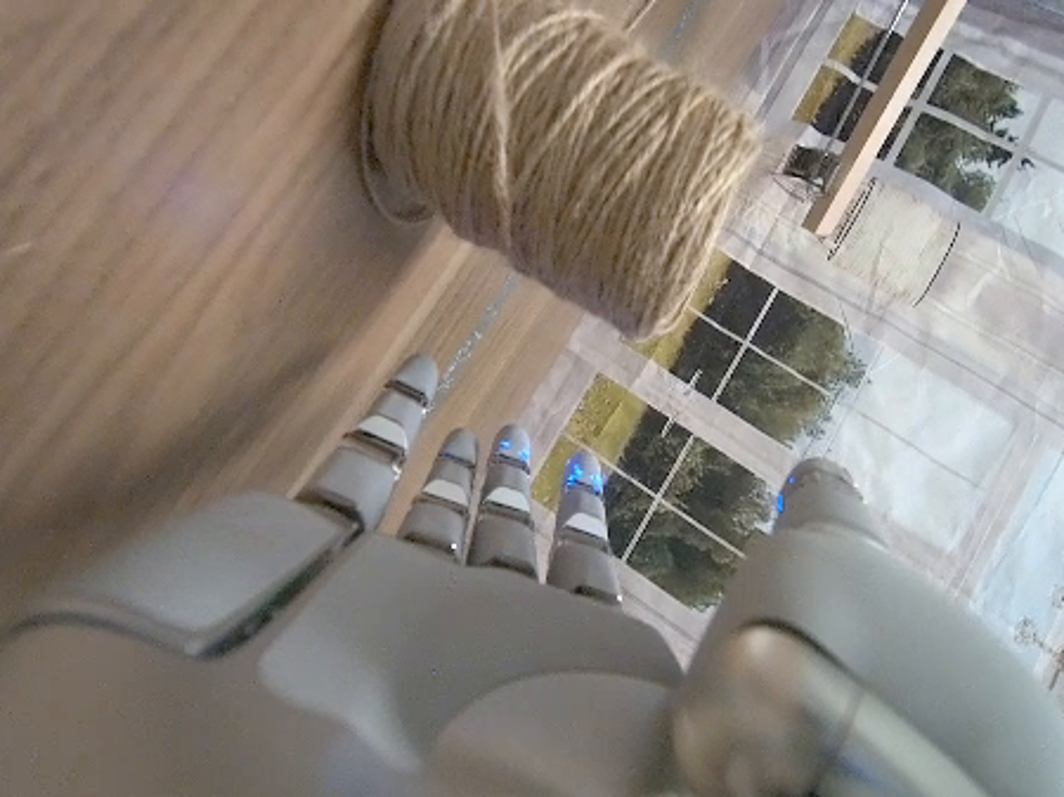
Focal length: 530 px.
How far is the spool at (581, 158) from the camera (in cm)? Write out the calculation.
Actual span ≈ 10.3 cm
Edges: (375, 53), (720, 229)
Span in pixels = sqrt((720 - 375)^2 + (229 - 53)^2) = 387 px
Depth = focal length * actual span / span in pixels = 530 * 10.3 / 387 = 14.1 cm
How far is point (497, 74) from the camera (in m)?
0.133
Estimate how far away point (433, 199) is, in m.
0.160
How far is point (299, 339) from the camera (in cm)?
18.4
